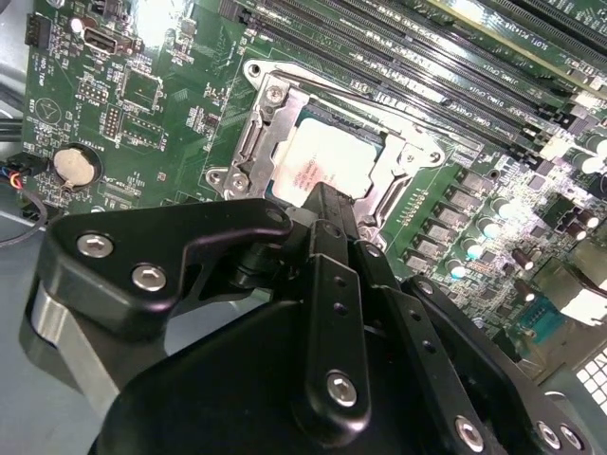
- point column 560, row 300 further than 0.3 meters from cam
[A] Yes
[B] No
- B
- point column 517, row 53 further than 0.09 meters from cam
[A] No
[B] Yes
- B
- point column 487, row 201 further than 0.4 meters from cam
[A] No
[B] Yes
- A
